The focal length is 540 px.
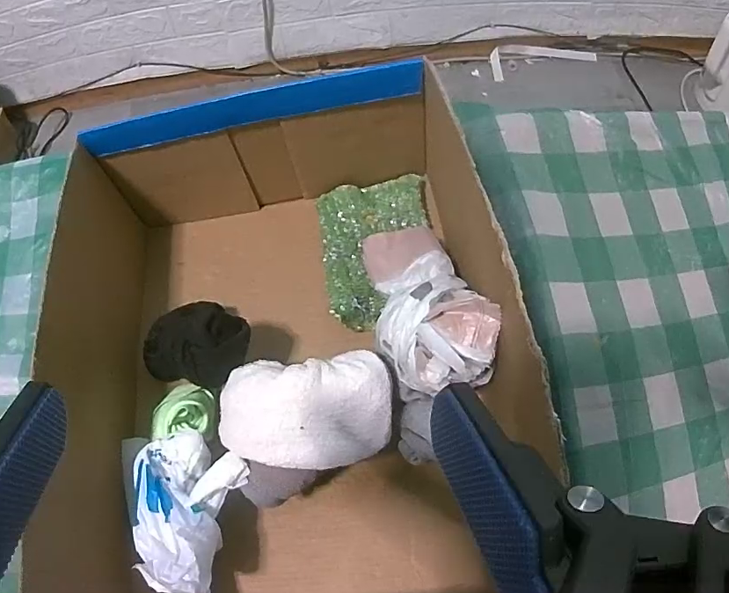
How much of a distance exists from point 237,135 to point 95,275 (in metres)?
0.126

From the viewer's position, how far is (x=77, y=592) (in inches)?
8.56

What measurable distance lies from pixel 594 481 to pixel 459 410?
22.8cm

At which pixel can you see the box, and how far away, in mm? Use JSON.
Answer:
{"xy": [107, 317], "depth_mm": 309}

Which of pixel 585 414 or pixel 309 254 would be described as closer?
pixel 585 414

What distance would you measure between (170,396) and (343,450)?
0.404 feet

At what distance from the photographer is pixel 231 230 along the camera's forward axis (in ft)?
1.259

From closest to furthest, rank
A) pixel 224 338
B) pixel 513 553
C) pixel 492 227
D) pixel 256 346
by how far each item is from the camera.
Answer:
pixel 513 553 < pixel 492 227 < pixel 224 338 < pixel 256 346

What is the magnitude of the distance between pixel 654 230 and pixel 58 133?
104.5 cm

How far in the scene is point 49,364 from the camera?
0.782 feet

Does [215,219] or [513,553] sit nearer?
[513,553]

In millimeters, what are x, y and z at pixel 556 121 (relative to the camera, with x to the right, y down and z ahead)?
(155, -129, 388)

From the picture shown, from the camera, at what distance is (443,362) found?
251mm

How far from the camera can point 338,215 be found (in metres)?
0.366

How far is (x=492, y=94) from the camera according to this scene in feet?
3.000

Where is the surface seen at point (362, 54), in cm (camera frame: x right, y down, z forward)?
(1.1, -44.4, 93.0)

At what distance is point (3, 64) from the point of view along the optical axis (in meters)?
0.823

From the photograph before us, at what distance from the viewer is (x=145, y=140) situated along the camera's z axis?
1.009 ft
